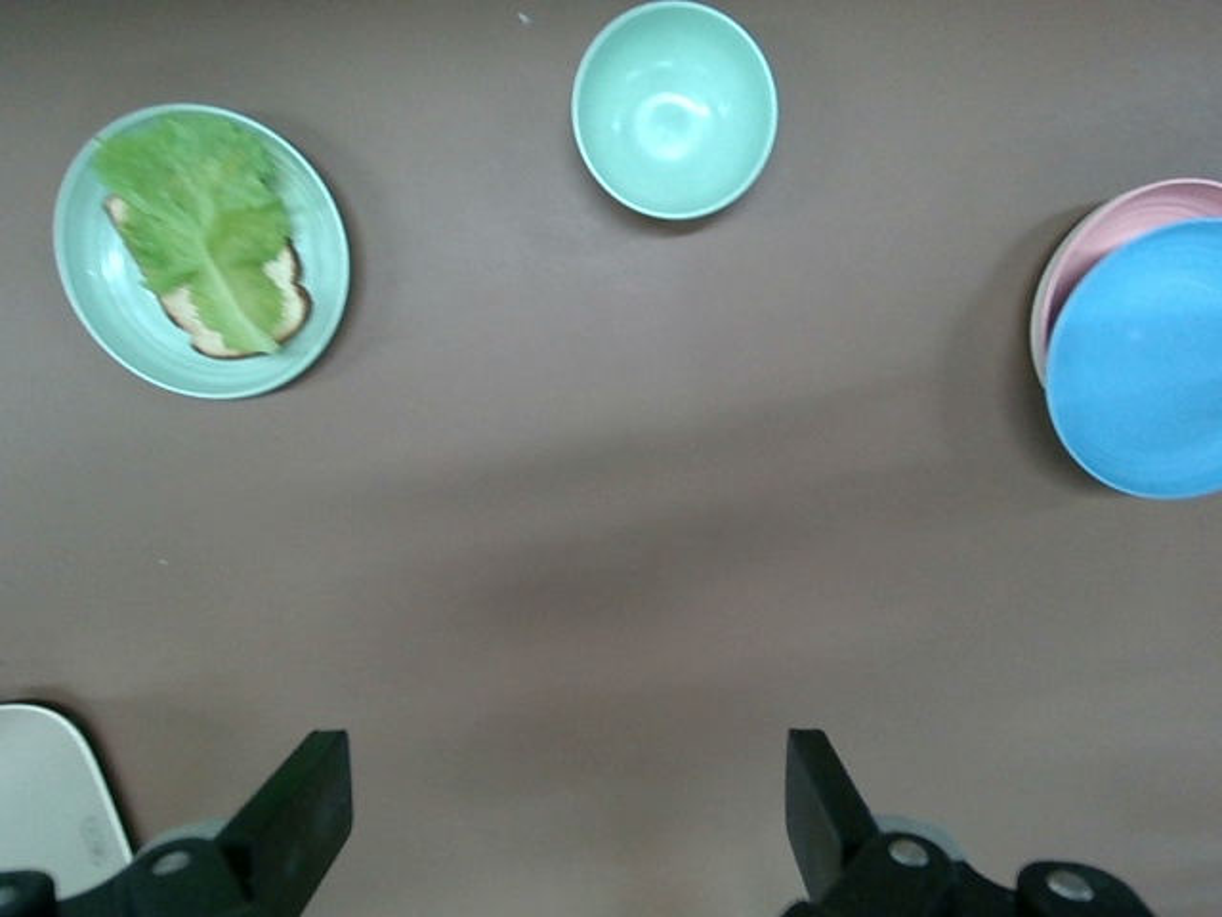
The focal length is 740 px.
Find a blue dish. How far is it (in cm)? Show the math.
Location: (673, 86)
Edges: (573, 109), (776, 109)
Apparent span = 776 - 573 = 203 px
Actual span: about 13.5 cm
Depth = focal length * actual span / apparent span = 740 * 13.5 / 203 = 49.2 cm
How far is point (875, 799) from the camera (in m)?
0.65
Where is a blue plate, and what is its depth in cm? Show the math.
Location: (1135, 352)
Edges: (1134, 241), (1134, 493)
Apparent span = 493 - 241 = 252 px
Actual span: about 19.1 cm
Depth = focal length * actual span / apparent span = 740 * 19.1 / 252 = 56.1 cm
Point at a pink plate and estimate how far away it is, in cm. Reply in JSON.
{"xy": [1169, 201], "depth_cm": 54.0}
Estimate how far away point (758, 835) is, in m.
0.65
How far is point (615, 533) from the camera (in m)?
0.59
